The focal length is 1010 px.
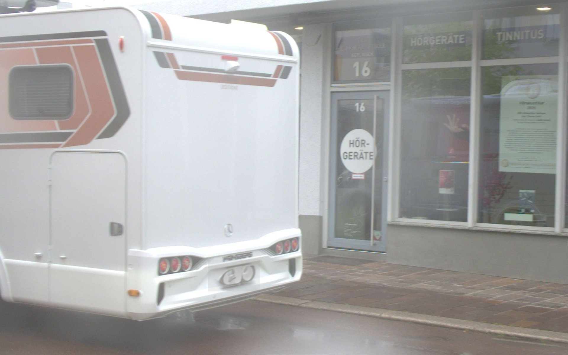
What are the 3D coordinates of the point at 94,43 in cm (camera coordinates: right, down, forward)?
(-142, -98, 765)

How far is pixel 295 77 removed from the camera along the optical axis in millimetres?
8601

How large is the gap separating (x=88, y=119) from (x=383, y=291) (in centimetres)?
460

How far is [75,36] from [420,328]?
4133mm

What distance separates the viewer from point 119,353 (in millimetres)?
7589

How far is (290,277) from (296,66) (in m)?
1.78

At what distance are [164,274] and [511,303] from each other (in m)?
4.67

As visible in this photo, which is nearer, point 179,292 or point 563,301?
point 179,292

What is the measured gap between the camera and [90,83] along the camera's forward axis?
25.5ft

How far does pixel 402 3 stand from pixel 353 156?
2339 mm

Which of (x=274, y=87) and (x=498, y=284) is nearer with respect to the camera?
(x=274, y=87)

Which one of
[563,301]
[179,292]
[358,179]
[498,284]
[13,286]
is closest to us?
[179,292]

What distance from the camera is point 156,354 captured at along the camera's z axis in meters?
7.41

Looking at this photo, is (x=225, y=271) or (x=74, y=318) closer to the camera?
(x=225, y=271)

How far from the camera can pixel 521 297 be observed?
35.9 feet

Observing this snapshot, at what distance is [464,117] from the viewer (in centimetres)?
1309

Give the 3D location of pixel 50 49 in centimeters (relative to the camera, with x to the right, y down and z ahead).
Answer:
(-181, -97, 793)

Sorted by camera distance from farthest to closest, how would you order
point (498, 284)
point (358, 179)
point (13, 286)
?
point (358, 179), point (498, 284), point (13, 286)

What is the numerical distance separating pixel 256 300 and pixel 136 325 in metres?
1.03

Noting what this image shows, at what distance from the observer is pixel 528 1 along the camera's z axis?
38.1ft

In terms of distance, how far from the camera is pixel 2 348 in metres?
8.07

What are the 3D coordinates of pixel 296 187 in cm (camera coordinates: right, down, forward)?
(13, 12, 864)

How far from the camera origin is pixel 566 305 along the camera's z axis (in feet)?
34.3
